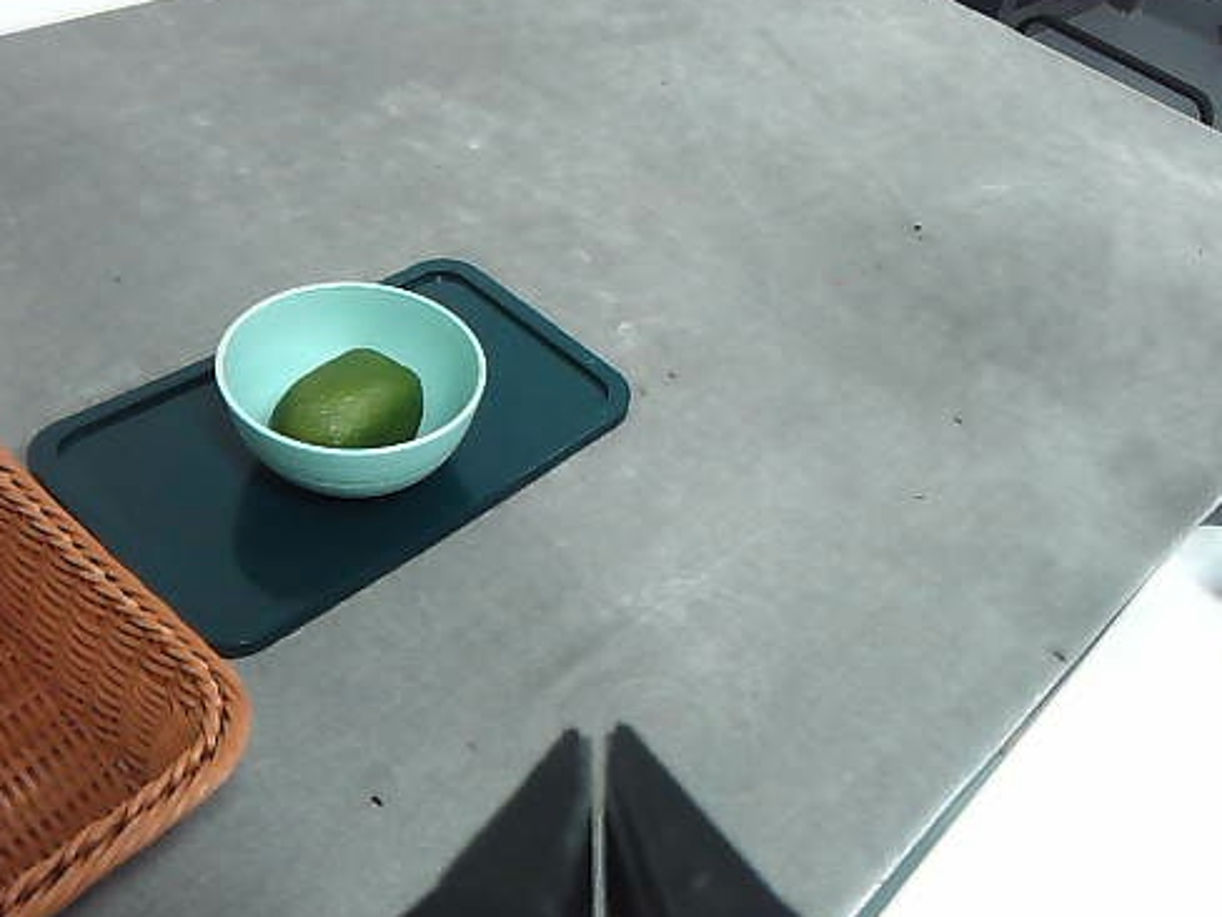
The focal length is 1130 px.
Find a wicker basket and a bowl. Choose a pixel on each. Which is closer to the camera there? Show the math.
Wicker basket: pixel (88, 722), depth ≈ 42.6 cm
Bowl: pixel (306, 324), depth ≈ 55.1 cm
Compare the depths: 42.6 < 55.1
Answer: wicker basket
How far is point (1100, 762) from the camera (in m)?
0.500
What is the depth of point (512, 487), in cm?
55.3
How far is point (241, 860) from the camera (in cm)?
41.0
